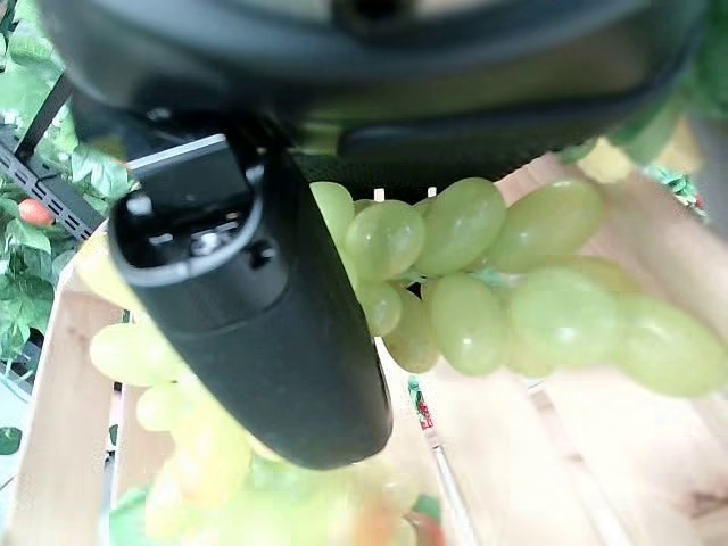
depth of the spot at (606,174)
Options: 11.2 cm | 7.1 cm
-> 11.2 cm
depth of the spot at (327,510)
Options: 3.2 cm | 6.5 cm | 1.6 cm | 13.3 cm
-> 13.3 cm
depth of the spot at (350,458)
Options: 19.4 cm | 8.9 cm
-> 8.9 cm
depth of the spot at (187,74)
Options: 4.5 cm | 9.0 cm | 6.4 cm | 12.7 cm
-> 4.5 cm
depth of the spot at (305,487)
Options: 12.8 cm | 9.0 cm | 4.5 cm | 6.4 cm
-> 12.8 cm
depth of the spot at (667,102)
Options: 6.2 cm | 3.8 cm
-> 6.2 cm
